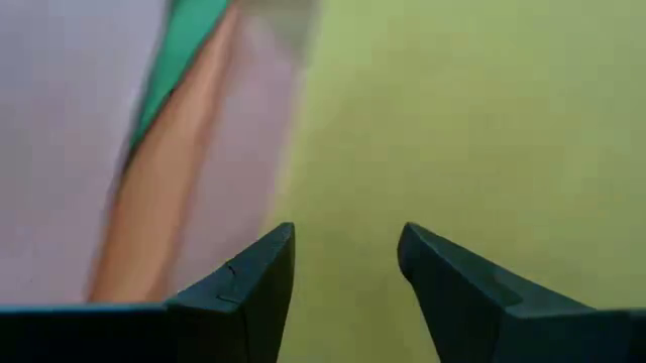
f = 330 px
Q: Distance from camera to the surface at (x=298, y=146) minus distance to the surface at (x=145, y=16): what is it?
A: -0.021 metres
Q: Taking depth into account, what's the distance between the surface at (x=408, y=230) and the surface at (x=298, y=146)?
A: 0.056 metres
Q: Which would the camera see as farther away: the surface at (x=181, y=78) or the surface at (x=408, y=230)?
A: the surface at (x=181, y=78)
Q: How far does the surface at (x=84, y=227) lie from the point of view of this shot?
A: 0.140 metres
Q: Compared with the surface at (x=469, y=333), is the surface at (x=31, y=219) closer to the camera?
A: no
